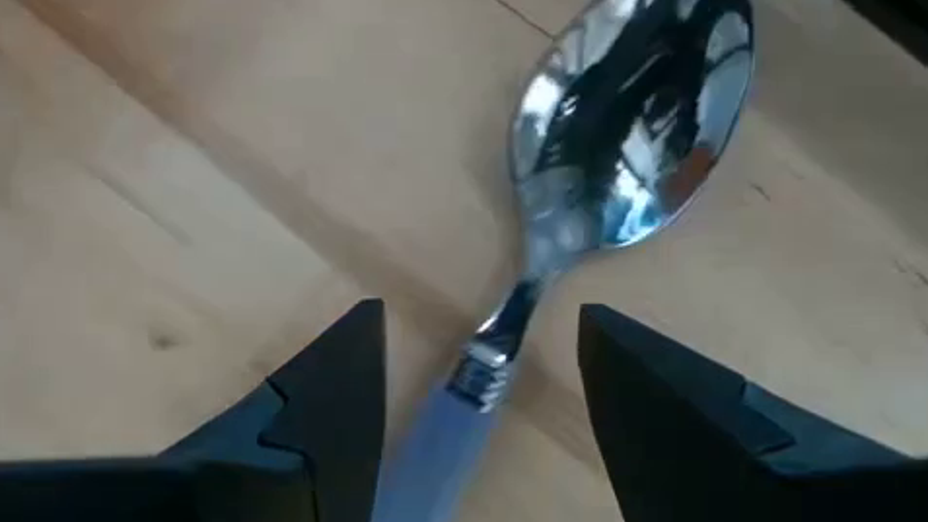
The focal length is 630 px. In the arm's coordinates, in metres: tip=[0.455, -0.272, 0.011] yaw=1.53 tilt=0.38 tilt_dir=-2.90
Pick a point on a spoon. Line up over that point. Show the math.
Spoon: pixel (642, 43)
Spot straight below the gripper: (501, 320)
Offset right in the picture: about 0.022 m
Offset up in the picture: about 0.047 m
Picture right, in the arm's axes = (cos(yaw), sin(yaw)) = (cos(1.53), sin(1.53)) = (0.041, 0.999)
Picture up, in the arm's axes = (-sin(yaw), cos(yaw)) = (-0.999, 0.041)
Move = offset right * picture right + offset up * picture up = 0.022 * (0.041, 0.999) + 0.047 * (-0.999, 0.041) = (-0.046, 0.024) m
Target = tip + move = (0.455, -0.272) + (-0.046, 0.024) = (0.409, -0.248) m
Length of the move = sqrt((-0.046)^2 + 0.024^2) = 0.052 m
Already lined up (within 0.02 m)? 0.052 >= 0.02, so no
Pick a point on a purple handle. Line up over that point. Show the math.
Purple handle: pixel (427, 464)
Spot straight below the gripper: (501, 320)
Offset right in the picture: about -0.014 m
Offset up in the picture: about -0.028 m
Picture right, in the arm's axes = (cos(yaw), sin(yaw)) = (cos(1.53), sin(1.53)) = (0.041, 0.999)
Picture up, in the arm's axes = (-sin(yaw), cos(yaw)) = (-0.999, 0.041)
Move = offset right * picture right + offset up * picture up = -0.014 * (0.041, 0.999) + (-0.028) * (-0.999, 0.041) = (0.027, -0.015) m
Target = tip + move = (0.455, -0.272) + (0.027, -0.015) = (0.482, -0.287) m
Length of the move = sqrt(0.027^2 + (-0.015)^2) = 0.031 m
Already lined up (within 0.02 m)? 0.031 >= 0.02, so no
